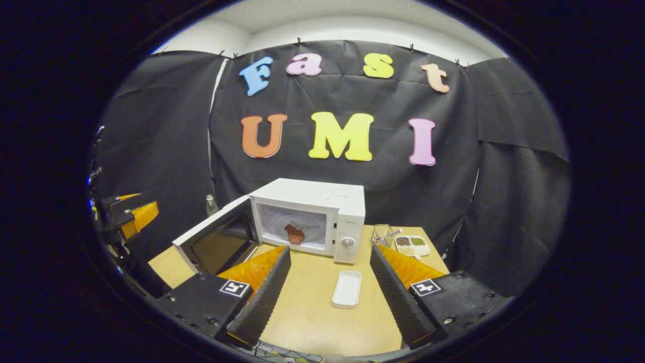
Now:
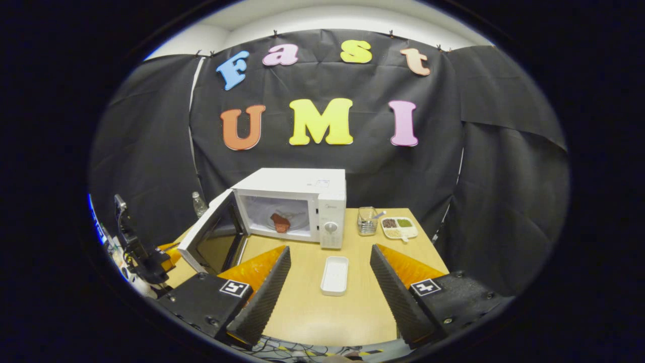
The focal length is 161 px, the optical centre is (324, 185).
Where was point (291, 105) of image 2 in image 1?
[313, 117]
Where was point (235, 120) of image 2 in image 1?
[256, 127]
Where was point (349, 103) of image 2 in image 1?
[370, 118]
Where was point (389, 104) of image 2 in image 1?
[409, 121]
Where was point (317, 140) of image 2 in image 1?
[337, 154]
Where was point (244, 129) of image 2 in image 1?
[264, 137]
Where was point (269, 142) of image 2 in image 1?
[288, 153]
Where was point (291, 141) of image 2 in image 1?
[311, 154]
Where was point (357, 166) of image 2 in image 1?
[374, 183]
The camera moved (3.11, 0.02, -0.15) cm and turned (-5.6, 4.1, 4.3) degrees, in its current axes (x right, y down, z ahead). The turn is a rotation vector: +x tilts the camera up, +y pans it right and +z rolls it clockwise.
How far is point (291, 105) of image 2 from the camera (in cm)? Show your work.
Same point in image 1: (313, 117)
Lens distortion: too large to triangulate
Depth by eye ≈ 82.1 cm
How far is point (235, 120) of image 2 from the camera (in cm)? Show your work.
Same point in image 1: (256, 127)
Lens distortion: too large to triangulate
Depth by eye ≈ 83.8 cm
